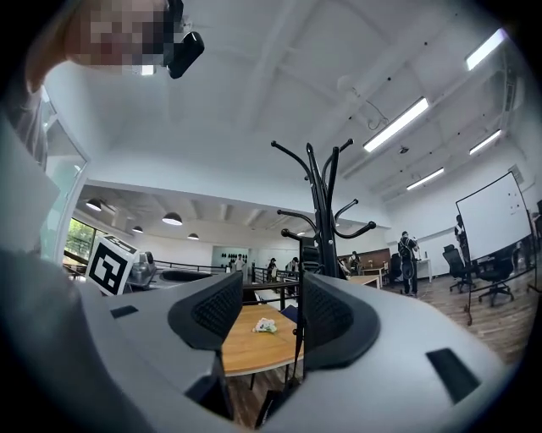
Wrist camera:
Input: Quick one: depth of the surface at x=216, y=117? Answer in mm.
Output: 1915 millimetres
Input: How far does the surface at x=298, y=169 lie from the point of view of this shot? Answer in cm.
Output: 257.0 centimetres
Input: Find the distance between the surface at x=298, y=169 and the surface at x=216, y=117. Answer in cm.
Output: 191.2 centimetres
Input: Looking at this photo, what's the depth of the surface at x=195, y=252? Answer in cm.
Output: 504.3 centimetres
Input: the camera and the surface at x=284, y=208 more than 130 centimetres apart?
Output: Yes
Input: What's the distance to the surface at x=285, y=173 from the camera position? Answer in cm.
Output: 238.0 centimetres
